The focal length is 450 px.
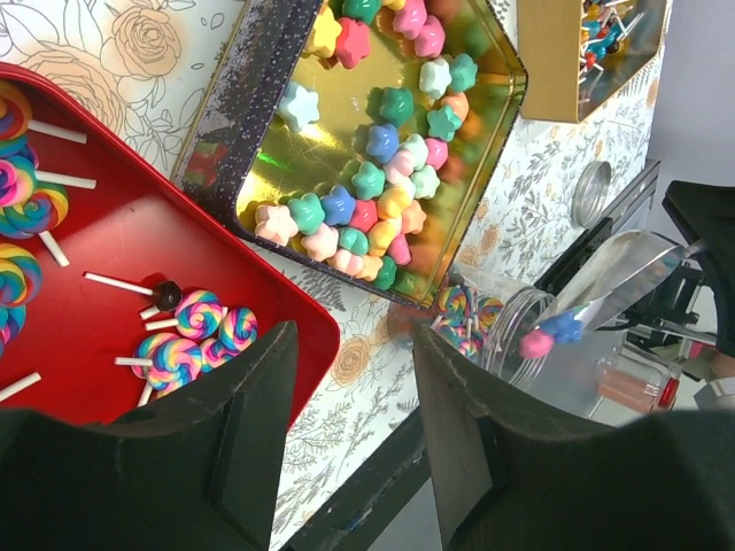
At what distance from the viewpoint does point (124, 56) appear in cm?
18.0

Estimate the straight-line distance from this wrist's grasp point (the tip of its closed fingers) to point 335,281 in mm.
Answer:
156

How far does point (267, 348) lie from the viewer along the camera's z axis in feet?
0.385

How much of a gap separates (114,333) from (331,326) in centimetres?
10.2

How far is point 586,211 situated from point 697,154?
11.84 inches

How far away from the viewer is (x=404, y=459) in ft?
1.477

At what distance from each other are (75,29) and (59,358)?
13.3cm

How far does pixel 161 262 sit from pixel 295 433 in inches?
6.59

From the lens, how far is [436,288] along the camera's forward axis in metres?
0.302

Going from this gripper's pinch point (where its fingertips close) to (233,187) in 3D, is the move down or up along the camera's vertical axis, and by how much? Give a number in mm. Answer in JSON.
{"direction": "up", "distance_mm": 53}

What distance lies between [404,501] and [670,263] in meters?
0.348

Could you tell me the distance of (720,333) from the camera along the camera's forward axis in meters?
0.294

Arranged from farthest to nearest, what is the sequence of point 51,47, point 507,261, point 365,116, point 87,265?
point 507,261
point 365,116
point 87,265
point 51,47

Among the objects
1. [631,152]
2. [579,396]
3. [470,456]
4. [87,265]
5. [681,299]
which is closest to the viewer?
[470,456]

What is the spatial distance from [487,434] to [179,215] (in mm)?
189

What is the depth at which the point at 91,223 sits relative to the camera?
18.8 centimetres

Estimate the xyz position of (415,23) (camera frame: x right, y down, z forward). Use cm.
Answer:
(3.3, -14.7, 25.7)

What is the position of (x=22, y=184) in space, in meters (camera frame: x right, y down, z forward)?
(-0.119, -0.034, 0.158)

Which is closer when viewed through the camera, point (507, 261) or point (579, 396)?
point (507, 261)

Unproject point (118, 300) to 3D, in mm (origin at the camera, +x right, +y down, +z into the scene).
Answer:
(-110, 9, 205)

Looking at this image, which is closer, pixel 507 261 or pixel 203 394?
pixel 203 394

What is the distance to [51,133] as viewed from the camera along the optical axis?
15.9 cm

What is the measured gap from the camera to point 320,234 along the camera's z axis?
0.849 ft

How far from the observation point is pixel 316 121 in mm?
245

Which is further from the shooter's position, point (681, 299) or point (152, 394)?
point (681, 299)

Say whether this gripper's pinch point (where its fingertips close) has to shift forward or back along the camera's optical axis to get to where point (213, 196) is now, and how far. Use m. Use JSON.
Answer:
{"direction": "forward", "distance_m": 0.032}

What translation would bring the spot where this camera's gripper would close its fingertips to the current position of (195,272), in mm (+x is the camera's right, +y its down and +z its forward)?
(-81, -22, 79)
